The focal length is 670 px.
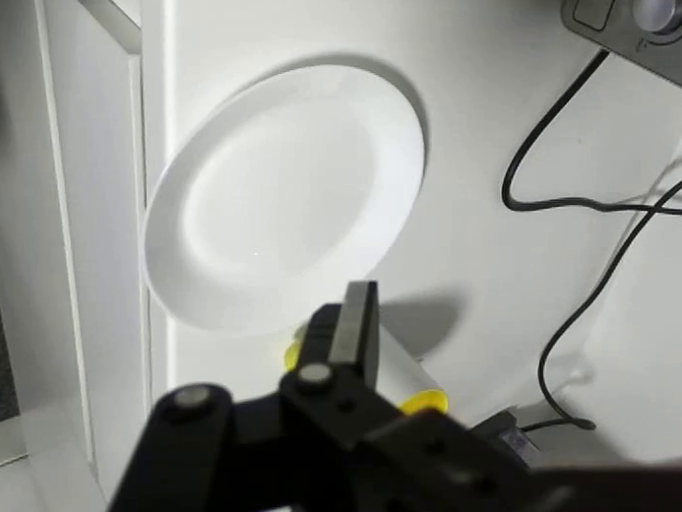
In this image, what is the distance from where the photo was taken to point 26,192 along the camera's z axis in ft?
2.535

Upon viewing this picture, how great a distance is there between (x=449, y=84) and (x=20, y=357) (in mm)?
1013

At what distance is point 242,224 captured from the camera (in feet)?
1.372

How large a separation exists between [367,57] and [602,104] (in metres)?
0.276

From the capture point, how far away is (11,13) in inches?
24.03

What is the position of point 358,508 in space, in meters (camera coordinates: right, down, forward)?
(0.003, 0.036, 0.099)

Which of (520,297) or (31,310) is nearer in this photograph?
(520,297)

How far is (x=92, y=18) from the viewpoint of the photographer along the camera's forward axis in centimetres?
42.5

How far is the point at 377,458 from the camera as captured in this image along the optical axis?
0.302 ft

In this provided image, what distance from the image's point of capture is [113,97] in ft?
1.390

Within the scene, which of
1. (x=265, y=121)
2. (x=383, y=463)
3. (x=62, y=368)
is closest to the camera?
(x=383, y=463)

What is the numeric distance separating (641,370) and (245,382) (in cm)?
55.4

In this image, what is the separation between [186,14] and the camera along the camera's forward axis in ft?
1.053

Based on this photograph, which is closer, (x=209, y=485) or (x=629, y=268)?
(x=209, y=485)

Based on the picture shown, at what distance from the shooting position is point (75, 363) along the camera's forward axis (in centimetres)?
76.8

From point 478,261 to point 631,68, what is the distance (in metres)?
0.218

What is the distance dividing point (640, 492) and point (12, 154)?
2.696ft

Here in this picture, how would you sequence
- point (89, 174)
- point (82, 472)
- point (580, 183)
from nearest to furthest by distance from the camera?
point (89, 174)
point (580, 183)
point (82, 472)

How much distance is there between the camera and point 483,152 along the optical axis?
0.512 meters

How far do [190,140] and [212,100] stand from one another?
0.077 ft

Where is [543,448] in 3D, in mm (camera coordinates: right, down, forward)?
(269, 254, 876)

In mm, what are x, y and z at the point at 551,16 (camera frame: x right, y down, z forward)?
(151, -172, 460)

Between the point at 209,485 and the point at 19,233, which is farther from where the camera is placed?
the point at 19,233
